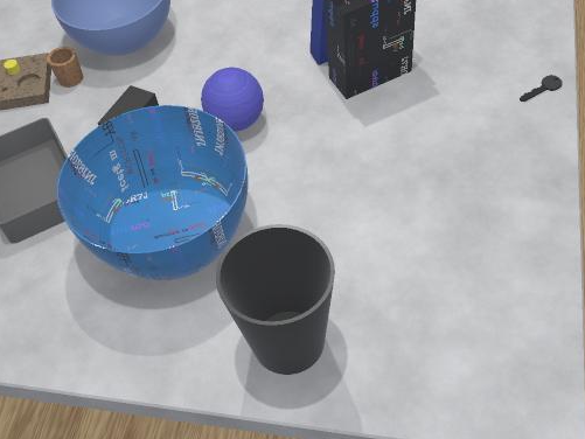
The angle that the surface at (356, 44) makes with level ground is 90°.
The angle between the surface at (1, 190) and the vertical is 90°.
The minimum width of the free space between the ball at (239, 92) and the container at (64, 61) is 16.4 centimetres.
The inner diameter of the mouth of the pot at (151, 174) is 16.6 centimetres.
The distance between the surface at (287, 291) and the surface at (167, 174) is 20.4 centimetres.
